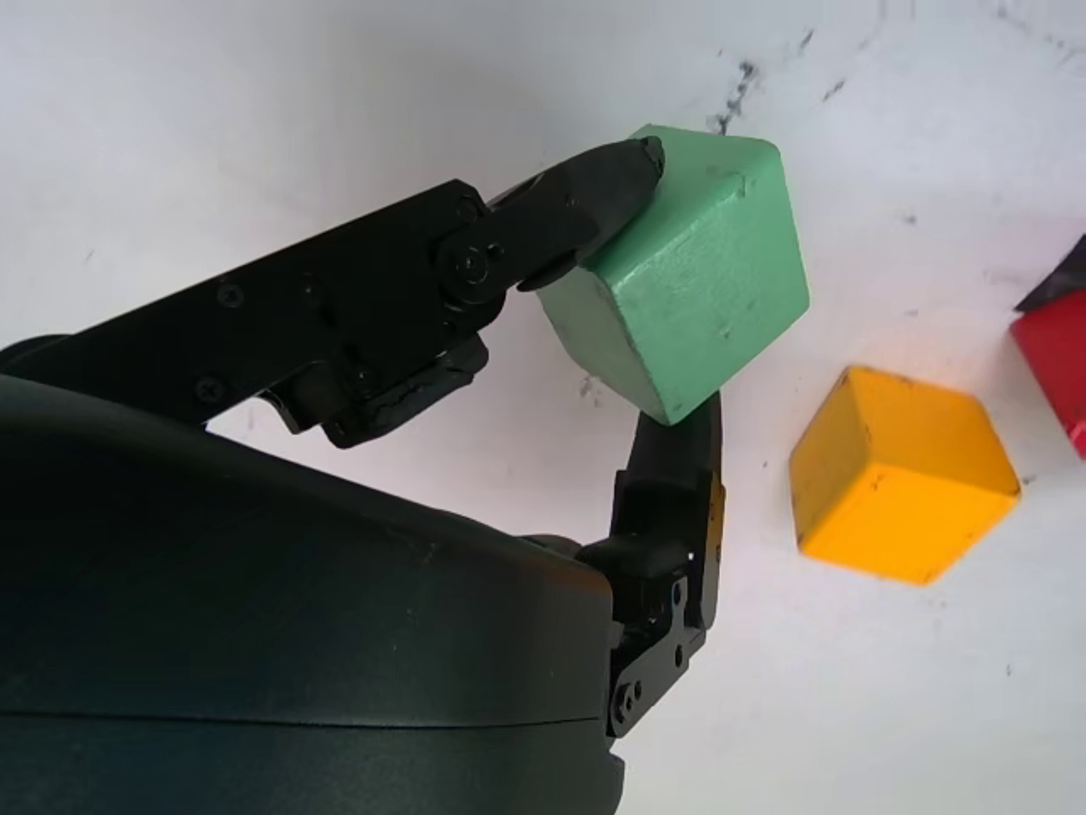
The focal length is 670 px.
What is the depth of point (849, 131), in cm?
17.5
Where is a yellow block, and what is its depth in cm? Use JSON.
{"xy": [903, 474], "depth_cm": 18.8}
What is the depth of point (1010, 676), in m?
0.34
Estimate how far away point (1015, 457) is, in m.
0.24
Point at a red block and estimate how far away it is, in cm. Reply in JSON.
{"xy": [1049, 335], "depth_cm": 18.9}
